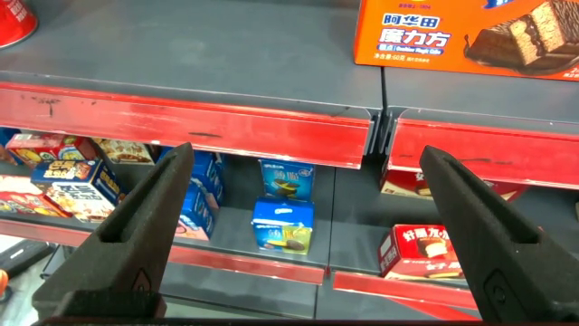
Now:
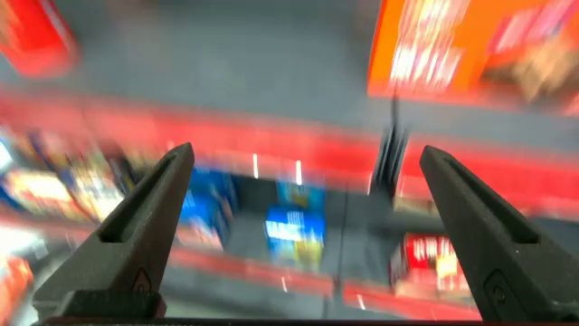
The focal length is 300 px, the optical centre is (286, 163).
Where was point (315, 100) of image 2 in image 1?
[299, 78]
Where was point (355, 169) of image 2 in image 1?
[343, 150]
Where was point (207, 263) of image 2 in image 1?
[193, 256]
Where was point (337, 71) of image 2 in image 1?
[322, 48]
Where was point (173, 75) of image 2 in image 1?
[145, 54]
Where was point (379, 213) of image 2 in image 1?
[368, 199]
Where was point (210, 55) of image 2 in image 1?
[185, 33]
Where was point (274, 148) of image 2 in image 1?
[257, 130]
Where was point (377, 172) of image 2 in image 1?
[367, 152]
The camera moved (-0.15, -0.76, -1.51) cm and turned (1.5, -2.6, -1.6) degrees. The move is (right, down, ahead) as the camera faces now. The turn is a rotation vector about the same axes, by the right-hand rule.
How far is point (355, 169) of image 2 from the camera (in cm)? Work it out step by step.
Match in image 1: (343, 150)
Lens distortion: small
With the camera's turn undone = (343, 150) rotated by (-1.5, 2.6, 1.6) degrees = (357, 160)
Parallax in y = 160 - 169 = -9 px, too small to triangulate
Depth ≈ 24.1 cm
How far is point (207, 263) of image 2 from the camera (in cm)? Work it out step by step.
Match in image 1: (193, 256)
Lens distortion: small
With the camera's turn undone = (193, 256) rotated by (-1.5, 2.6, 1.6) degrees = (204, 261)
Parallax in x = 204 - 207 = -3 px, too small to triangulate
Depth ≈ 58.6 cm
